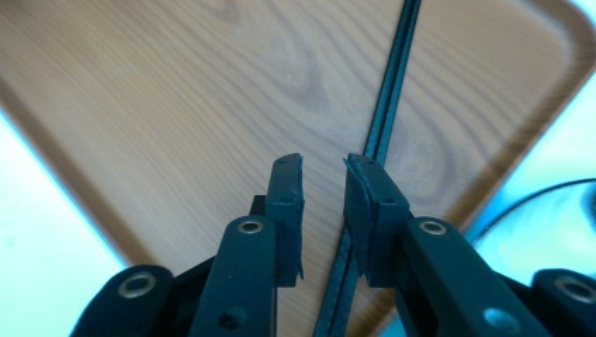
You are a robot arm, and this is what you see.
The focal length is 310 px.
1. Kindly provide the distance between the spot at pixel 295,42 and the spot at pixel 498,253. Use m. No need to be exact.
0.15 m.
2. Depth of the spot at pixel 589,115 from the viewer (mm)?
168 mm.
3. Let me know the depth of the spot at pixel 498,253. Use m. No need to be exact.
0.14 m.
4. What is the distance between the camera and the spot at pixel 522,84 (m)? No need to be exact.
0.17 m.
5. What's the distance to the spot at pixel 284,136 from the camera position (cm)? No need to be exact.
16 cm.
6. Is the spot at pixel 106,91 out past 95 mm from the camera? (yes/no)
Yes.
